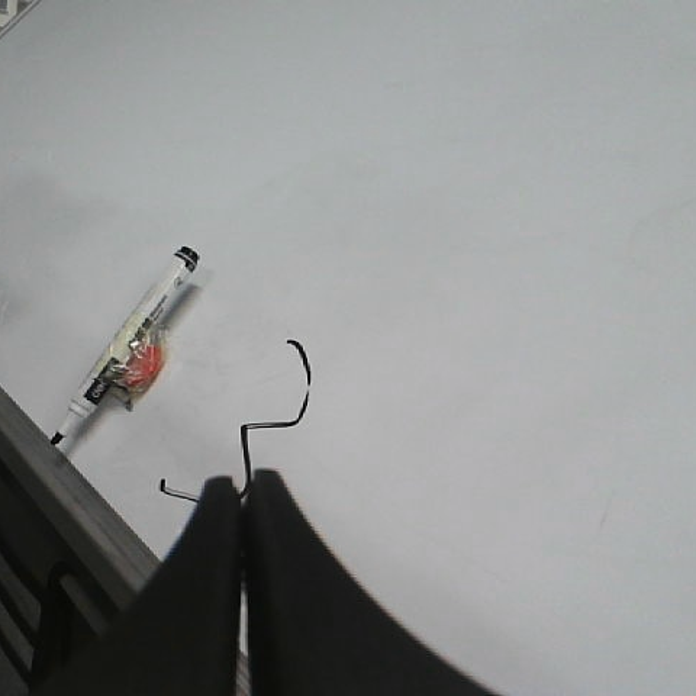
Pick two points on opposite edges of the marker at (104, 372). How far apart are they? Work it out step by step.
Physical size ≈ 13.7 cm
Edge pixels: (54, 443), (192, 251)
Size in pixels = √((192 - 54)² + (443 - 251)²) = 236 px
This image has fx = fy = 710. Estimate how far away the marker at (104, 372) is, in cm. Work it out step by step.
Distance from the camera = focal length × physical size / size in pixels = 710 × 13.7 / 236 = 41.2 cm
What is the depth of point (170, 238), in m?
0.487
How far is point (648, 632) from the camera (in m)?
0.239
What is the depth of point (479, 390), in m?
0.318
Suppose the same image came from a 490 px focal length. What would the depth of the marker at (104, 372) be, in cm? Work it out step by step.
Distance from the camera = focal length × physical size / size in pixels = 490 × 13.7 / 236 = 28.4 cm
